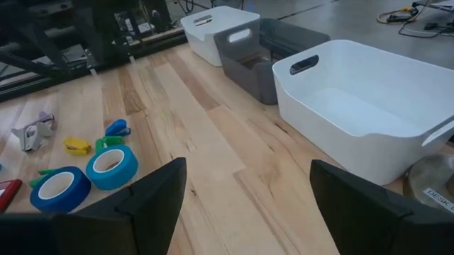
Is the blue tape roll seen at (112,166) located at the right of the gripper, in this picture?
nope
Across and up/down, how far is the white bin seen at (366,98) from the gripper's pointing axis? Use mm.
It's 202 millimetres right and 25 millimetres down in the gripper's frame.
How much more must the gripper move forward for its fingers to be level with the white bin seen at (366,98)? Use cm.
About 25.0 centimetres along the axis.
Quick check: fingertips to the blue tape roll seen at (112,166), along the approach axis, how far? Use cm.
I'd say 18.8 centimetres.
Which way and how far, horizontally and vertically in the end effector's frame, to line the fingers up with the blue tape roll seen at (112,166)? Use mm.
It's 173 millimetres left and 107 millimetres down.
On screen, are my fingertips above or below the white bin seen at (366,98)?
The fingertips appear below the white bin seen at (366,98) in the image.
